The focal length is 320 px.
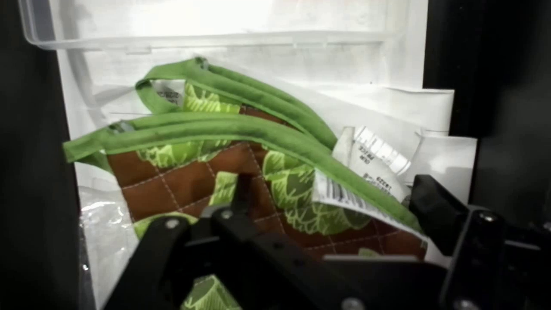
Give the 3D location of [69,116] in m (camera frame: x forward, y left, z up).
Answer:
(0.205, 0.134, 0.025)

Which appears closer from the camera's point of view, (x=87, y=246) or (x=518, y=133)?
(x=518, y=133)

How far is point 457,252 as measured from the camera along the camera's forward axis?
0.090 meters

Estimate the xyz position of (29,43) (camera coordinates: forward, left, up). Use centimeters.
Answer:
(17.8, 13.9, 6.3)

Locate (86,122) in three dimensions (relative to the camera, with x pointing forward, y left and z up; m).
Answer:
(0.204, 0.123, 0.021)

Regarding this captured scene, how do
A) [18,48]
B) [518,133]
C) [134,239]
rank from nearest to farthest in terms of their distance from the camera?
[518,133]
[18,48]
[134,239]

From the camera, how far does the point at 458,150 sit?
18.4 cm

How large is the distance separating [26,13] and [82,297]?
18.3 centimetres

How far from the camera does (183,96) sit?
7.38 inches

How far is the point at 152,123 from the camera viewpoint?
0.170 metres

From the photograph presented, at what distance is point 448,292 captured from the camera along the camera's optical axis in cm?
7.3

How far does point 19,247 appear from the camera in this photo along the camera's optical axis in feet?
0.597

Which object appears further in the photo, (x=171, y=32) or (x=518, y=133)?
(x=171, y=32)

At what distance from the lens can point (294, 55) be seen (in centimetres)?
19.1

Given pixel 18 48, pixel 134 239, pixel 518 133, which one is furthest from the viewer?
pixel 134 239

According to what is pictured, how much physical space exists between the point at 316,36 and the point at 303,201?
0.098 m

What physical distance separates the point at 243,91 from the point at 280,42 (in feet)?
0.142

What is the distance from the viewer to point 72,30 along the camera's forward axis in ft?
0.645

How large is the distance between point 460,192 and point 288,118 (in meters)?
0.110

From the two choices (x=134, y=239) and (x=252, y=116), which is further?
(x=134, y=239)

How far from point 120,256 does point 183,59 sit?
0.459 feet

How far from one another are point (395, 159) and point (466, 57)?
74 millimetres

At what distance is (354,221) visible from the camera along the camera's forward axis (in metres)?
0.165
